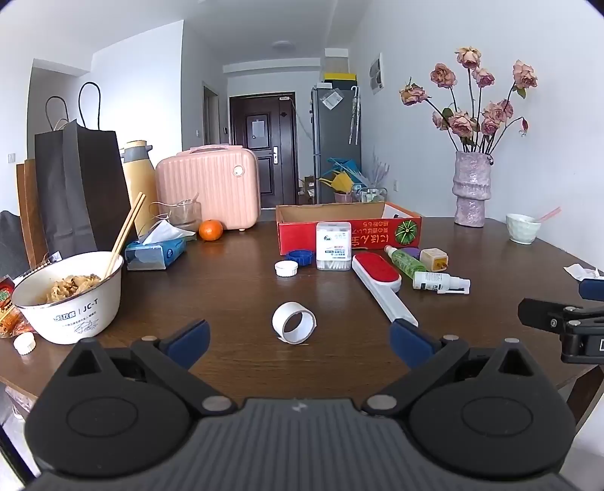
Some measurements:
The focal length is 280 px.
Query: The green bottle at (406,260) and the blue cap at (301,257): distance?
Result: 206 mm
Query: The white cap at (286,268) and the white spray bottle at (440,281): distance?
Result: 267 mm
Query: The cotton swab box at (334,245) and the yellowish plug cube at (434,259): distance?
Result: 190 mm
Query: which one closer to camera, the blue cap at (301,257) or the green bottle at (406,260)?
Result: The green bottle
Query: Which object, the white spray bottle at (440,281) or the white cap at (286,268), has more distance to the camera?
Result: The white cap
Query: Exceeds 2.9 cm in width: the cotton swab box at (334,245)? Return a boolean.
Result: True
